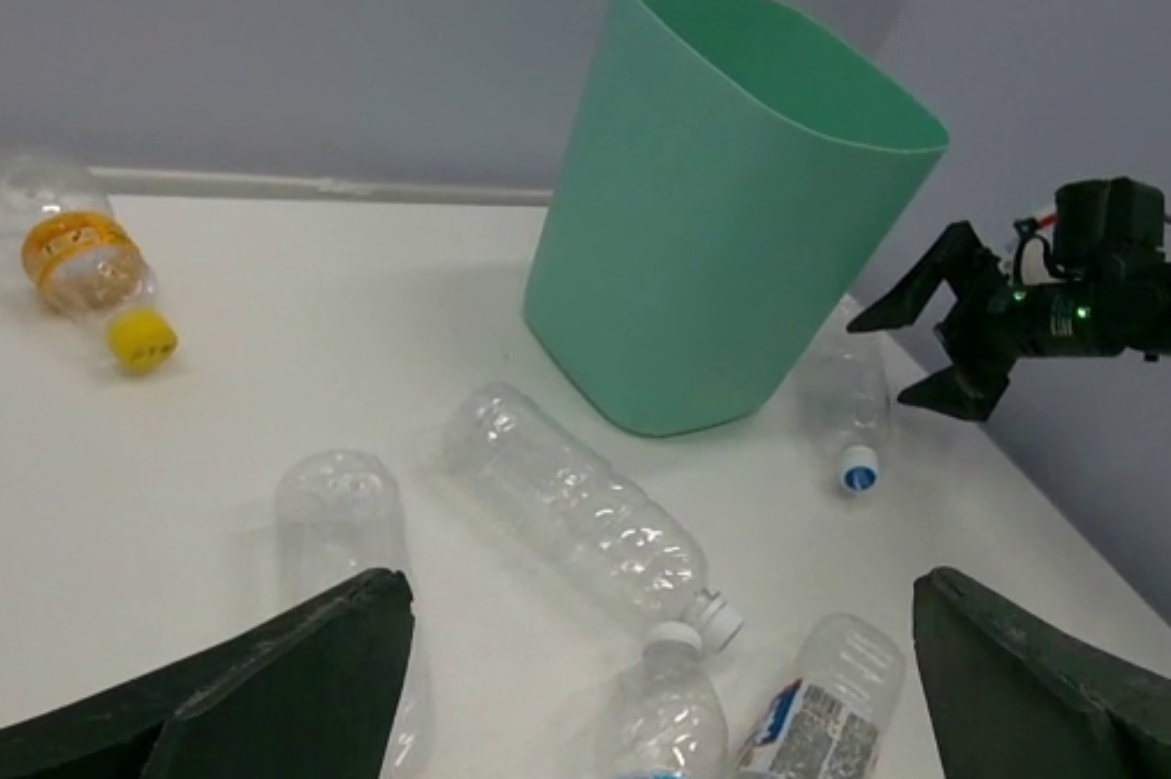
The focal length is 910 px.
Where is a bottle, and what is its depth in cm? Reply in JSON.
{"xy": [38, 198], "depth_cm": 58.3}
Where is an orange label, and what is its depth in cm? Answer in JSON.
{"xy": [66, 235], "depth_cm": 52.0}
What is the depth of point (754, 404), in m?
0.724
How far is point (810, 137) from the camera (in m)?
0.502
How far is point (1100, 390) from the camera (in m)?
0.873
